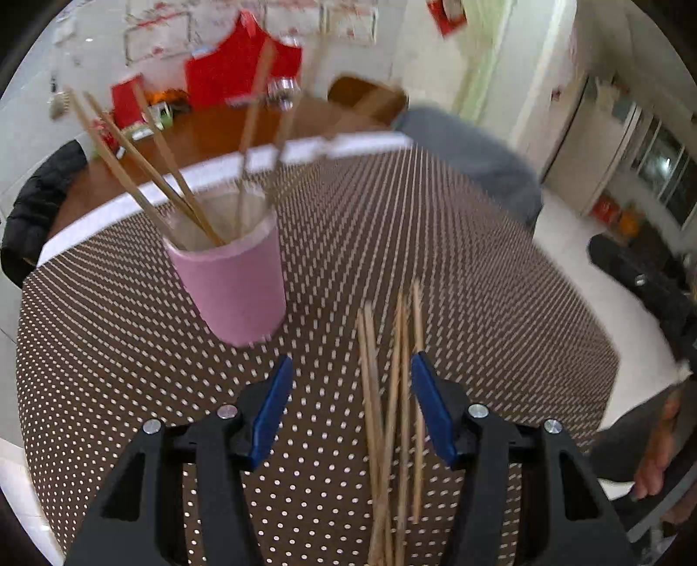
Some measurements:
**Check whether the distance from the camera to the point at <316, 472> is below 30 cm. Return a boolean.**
True

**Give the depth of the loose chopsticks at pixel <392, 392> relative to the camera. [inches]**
7.7

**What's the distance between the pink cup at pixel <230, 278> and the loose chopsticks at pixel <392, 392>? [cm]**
14.3

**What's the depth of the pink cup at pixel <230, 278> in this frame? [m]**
0.151

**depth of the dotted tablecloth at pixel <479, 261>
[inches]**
12.0

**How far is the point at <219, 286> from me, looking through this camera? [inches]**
6.0

